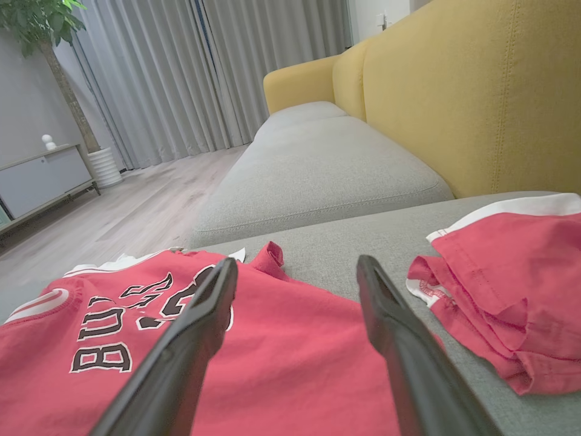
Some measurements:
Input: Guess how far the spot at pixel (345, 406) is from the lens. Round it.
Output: 6 inches
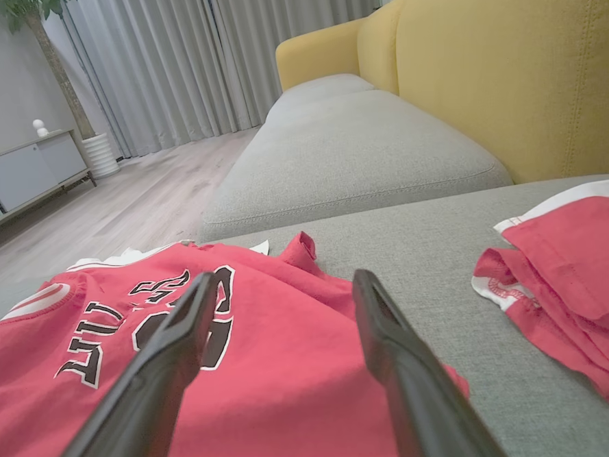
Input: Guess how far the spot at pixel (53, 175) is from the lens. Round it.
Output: 92 inches
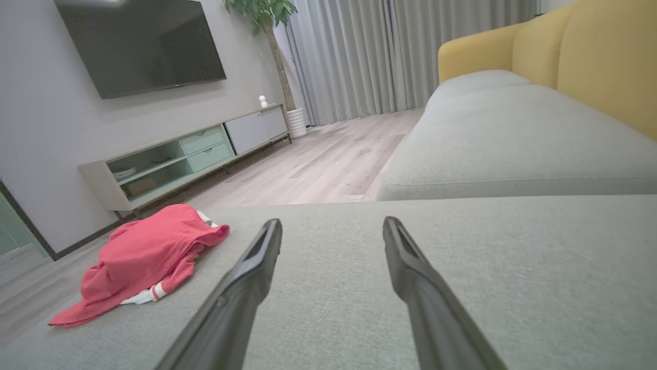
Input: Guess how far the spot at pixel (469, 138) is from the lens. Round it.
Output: 25 inches
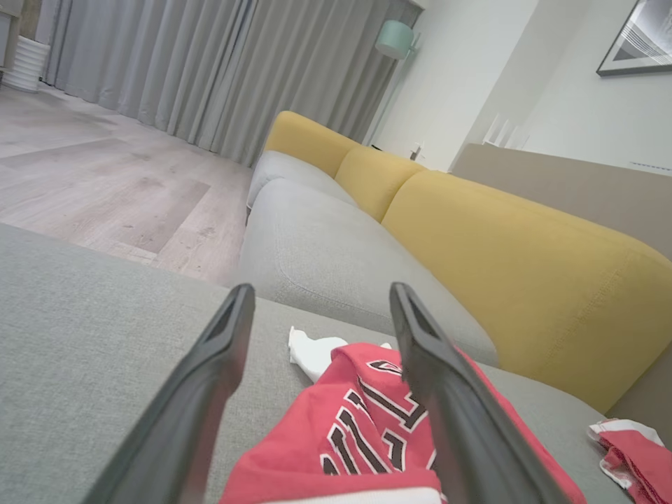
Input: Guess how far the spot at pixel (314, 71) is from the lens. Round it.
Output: 132 inches
